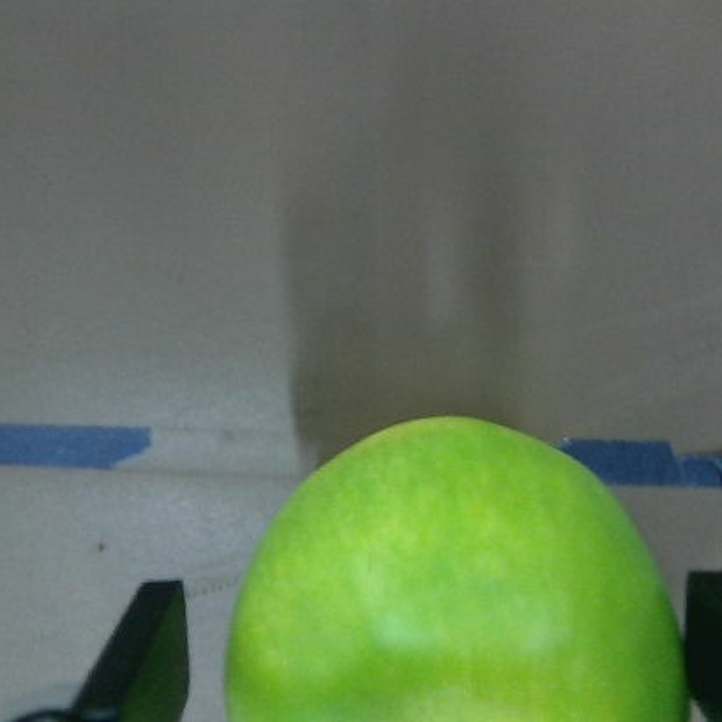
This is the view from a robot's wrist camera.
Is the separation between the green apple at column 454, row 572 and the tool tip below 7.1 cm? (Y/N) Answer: Y
